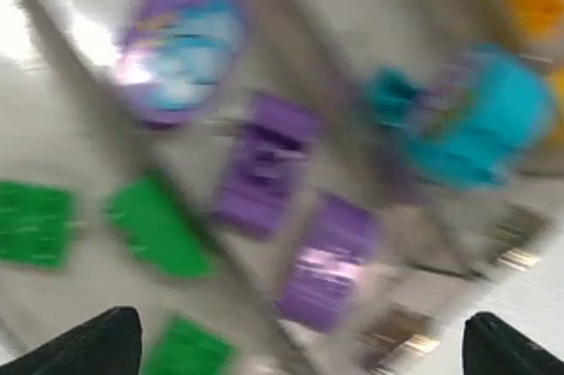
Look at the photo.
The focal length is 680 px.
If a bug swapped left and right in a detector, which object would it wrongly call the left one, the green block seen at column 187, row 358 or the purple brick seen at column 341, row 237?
the purple brick

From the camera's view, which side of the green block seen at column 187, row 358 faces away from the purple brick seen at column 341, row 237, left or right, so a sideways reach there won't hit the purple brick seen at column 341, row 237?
left

